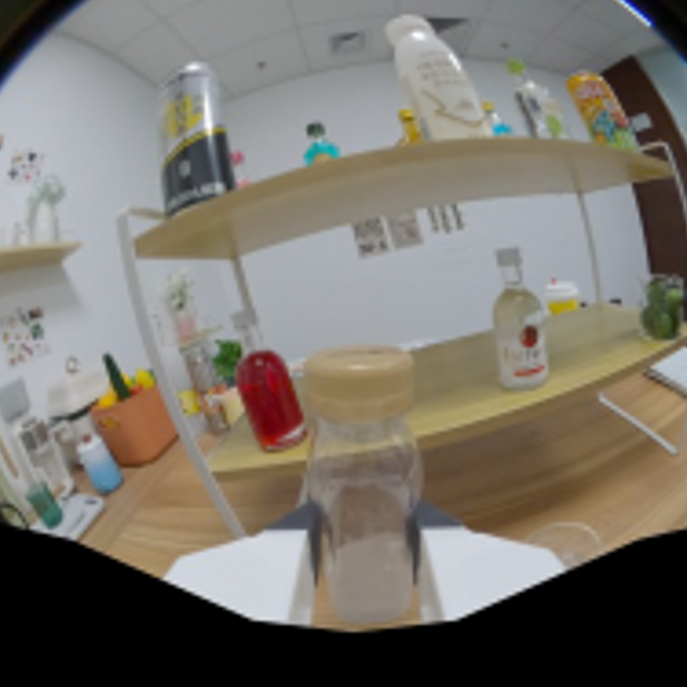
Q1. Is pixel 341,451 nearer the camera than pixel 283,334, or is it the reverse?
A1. pixel 341,451

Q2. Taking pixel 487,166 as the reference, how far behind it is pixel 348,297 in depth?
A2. 1838 millimeters

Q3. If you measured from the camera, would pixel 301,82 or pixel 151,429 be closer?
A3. pixel 151,429

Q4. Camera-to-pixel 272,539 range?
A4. 84 millimeters

